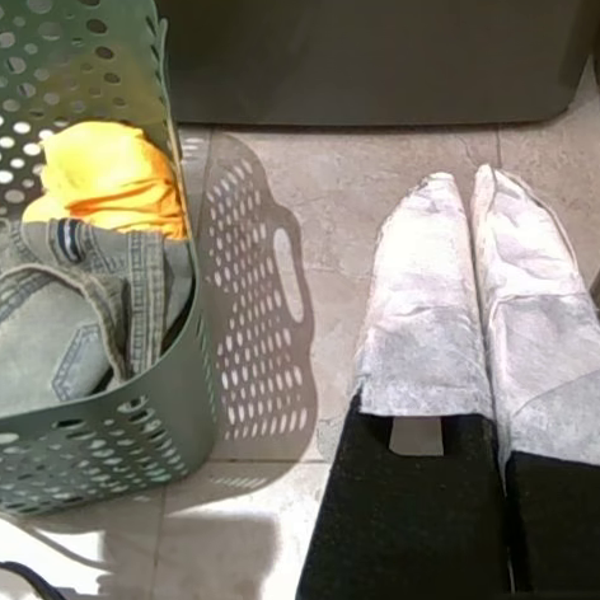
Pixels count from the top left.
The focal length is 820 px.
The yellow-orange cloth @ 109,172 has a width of 12.2 cm.
